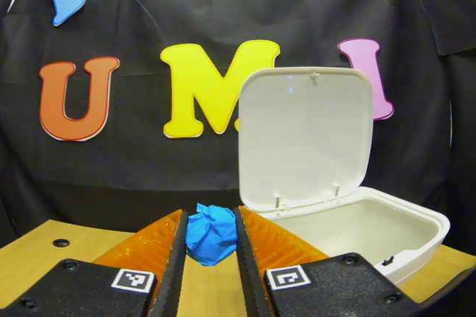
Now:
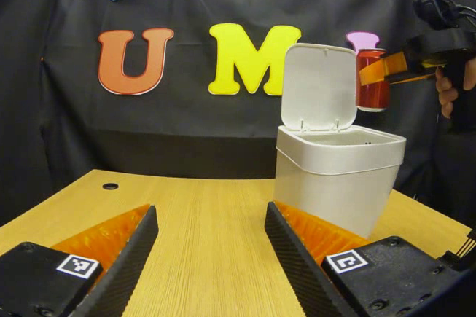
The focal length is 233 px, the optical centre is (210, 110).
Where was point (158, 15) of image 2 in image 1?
[103, 41]
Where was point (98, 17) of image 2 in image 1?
[41, 48]
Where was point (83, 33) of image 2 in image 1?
[25, 68]
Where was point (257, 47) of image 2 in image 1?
[223, 72]
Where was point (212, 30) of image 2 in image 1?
[164, 54]
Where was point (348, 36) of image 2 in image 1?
[340, 45]
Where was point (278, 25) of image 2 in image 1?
[248, 41]
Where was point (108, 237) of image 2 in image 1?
on the gripper
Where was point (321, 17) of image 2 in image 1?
[305, 24]
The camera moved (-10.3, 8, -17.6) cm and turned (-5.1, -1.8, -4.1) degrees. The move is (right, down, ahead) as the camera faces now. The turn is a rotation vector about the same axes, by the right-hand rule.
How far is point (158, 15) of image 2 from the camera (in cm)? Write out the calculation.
Match in image 1: (103, 41)
Lens distortion: too large to triangulate
Estimated depth ≈ 80.2 cm
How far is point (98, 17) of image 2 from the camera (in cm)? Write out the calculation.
Match in image 1: (41, 48)
Lens distortion: too large to triangulate
Estimated depth ≈ 78.9 cm
